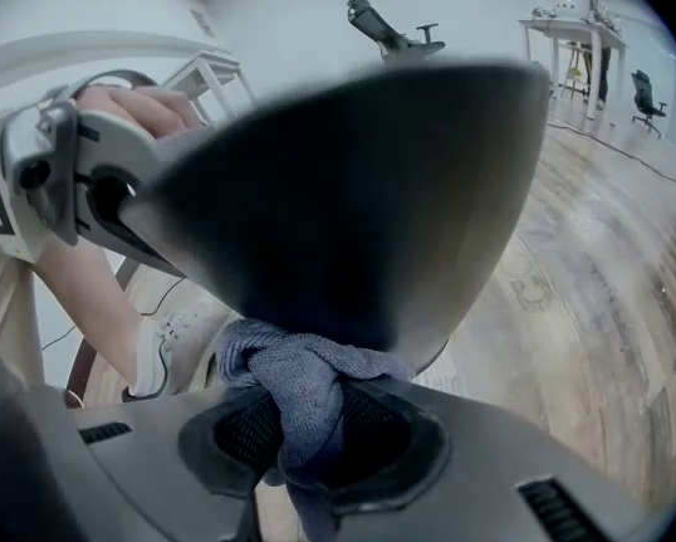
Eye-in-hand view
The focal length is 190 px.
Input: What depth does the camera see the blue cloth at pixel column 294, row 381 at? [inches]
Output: The distance from the camera to the blue cloth at pixel column 294, row 381 is 2.9 in.
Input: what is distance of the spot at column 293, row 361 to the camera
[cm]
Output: The distance from the camera to the spot at column 293, row 361 is 7.5 cm.
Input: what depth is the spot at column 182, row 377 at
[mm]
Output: In this image, the depth of the spot at column 182, row 377 is roughly 204 mm.
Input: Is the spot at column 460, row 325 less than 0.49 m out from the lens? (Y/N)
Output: Y.
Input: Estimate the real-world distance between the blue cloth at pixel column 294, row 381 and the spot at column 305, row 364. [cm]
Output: The distance from the blue cloth at pixel column 294, row 381 to the spot at column 305, row 364 is 0.9 cm.
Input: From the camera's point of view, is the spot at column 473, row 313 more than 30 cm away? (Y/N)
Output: N.
